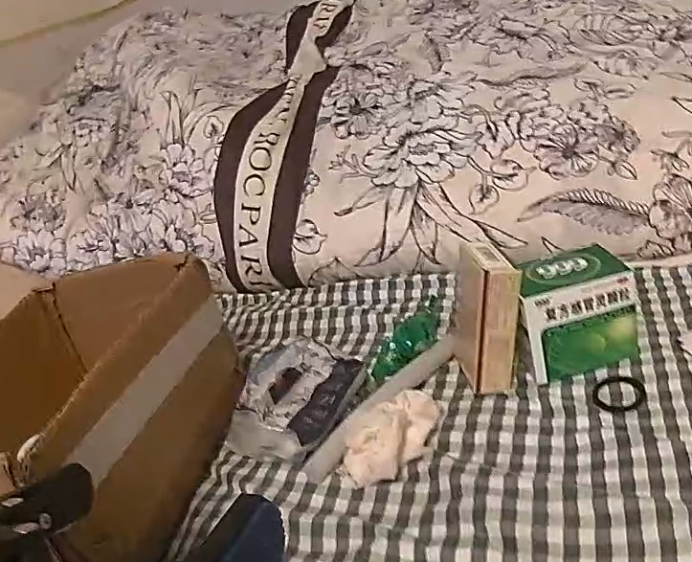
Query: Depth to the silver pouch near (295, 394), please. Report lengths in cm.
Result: 47.9 cm.
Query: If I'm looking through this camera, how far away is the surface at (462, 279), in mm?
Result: 473 mm.
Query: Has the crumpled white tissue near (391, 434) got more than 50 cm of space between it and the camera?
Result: No.
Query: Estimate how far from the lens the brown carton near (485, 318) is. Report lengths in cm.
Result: 42.5 cm.
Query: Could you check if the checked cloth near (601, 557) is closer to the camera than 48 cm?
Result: Yes.
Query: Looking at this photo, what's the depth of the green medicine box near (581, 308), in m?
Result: 0.413 m.
